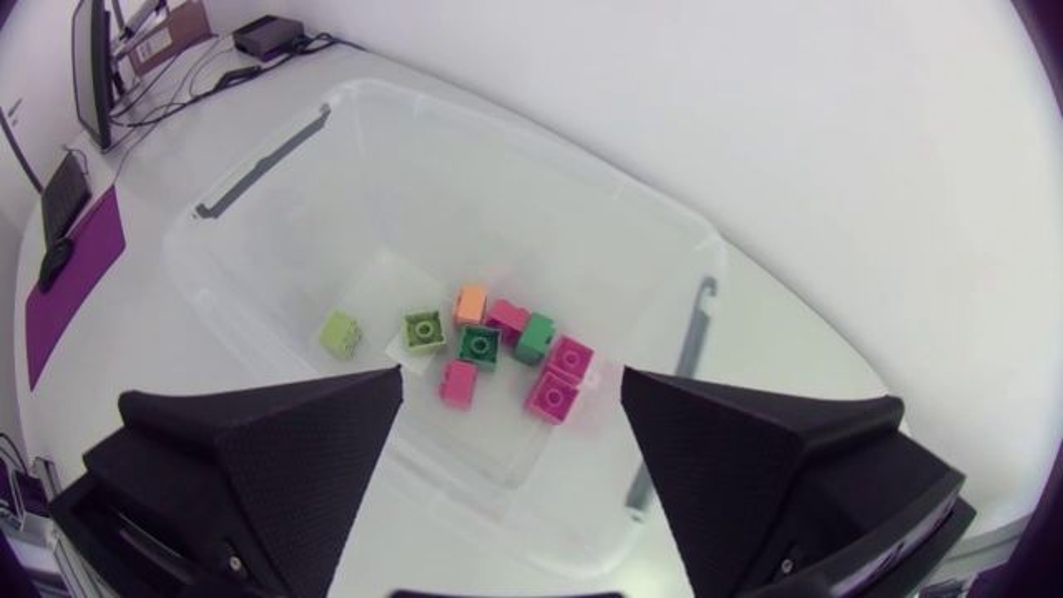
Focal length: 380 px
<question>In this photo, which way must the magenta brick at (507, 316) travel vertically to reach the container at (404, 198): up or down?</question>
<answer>up</answer>
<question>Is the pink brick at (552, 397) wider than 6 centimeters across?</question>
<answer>no</answer>
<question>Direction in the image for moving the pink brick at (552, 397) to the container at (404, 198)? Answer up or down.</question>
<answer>up</answer>
